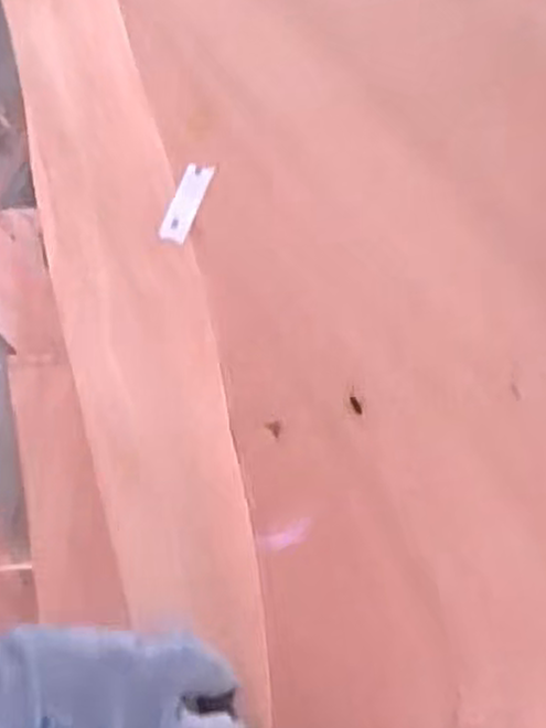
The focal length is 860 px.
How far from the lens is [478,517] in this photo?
1.313ft

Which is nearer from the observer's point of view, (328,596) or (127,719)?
(127,719)

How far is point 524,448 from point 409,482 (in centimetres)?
5.7

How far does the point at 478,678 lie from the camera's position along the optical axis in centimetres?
37.8

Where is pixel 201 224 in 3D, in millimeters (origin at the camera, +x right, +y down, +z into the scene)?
(-36, -70, 422)

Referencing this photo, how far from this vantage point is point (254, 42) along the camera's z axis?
0.463 m

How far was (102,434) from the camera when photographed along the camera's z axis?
39.5cm

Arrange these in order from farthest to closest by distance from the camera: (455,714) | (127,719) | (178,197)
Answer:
(178,197) > (455,714) > (127,719)

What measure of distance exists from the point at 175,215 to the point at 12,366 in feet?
2.734

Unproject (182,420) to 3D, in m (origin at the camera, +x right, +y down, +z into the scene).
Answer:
(-0.042, 0.025, 0.394)

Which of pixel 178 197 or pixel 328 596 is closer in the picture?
pixel 328 596

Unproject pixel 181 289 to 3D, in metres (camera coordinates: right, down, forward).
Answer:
(-0.045, -0.037, 0.411)

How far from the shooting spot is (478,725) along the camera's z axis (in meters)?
0.372

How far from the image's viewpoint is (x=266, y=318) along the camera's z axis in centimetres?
41.0

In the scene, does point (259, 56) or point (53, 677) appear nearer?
point (53, 677)

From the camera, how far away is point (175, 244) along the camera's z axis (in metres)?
0.417

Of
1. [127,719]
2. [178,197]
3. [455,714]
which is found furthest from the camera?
[178,197]

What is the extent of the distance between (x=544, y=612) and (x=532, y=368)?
0.355ft

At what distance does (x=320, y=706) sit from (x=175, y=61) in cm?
31.9

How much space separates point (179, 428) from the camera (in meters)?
0.394

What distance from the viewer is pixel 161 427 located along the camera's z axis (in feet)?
1.292

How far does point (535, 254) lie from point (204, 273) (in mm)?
166

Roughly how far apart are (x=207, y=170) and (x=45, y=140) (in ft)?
0.290
